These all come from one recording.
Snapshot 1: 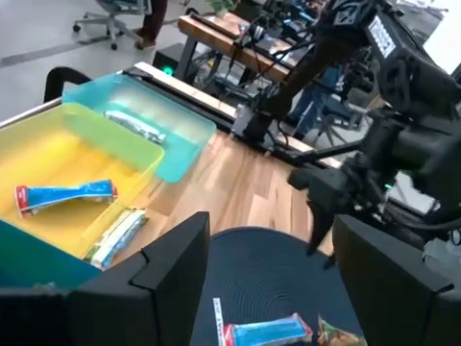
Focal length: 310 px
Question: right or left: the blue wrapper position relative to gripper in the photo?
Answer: left

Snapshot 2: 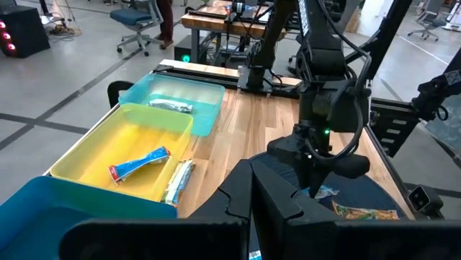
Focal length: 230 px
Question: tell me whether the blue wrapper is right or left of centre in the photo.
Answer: left

